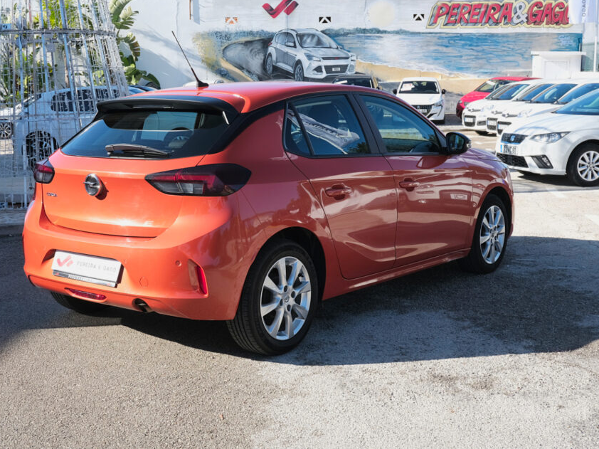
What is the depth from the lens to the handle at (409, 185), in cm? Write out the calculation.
Edge pixels: (399, 181), (417, 187)
Real size across the line of sight ≈ 11.3 cm
Size in the image = √((417 − 399)² + (187 − 181)²) = 19 px
Focal length ≈ 850 px
Distance from the camera = focal length × real size / size in the image = 850 × 11.3 / 19 = 505.5 cm
